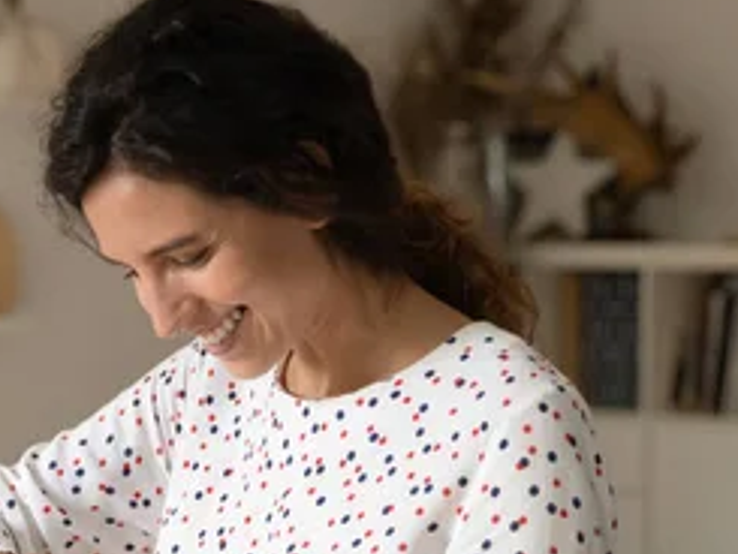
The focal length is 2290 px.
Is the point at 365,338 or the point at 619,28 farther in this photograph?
the point at 619,28

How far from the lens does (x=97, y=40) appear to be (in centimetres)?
141

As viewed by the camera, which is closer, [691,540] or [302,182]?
[302,182]

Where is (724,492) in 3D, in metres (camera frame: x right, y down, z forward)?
(0.68, 0.42, 4.49)

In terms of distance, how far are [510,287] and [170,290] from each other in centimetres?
27

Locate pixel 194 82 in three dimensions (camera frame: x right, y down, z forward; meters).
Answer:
(-0.10, -0.11, 1.33)

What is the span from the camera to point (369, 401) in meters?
1.44

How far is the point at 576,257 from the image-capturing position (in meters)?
4.69

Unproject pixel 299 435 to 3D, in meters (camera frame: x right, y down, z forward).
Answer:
(-0.04, 0.10, 1.46)

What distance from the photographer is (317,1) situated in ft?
15.5

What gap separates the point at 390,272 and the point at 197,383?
0.19 meters

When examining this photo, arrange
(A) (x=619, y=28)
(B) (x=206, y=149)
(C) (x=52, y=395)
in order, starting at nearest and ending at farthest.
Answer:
1. (B) (x=206, y=149)
2. (C) (x=52, y=395)
3. (A) (x=619, y=28)

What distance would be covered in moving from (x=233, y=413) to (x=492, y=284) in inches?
7.6

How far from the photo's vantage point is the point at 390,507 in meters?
1.38

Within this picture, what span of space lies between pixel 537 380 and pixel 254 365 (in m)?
0.20

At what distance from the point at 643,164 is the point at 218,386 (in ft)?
10.7

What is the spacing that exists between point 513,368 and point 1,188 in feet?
9.33

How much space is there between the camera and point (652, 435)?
15.1 ft

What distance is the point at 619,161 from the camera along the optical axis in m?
4.75

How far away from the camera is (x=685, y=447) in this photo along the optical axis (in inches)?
179

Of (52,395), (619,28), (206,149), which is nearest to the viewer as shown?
(206,149)

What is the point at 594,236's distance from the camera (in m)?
4.78
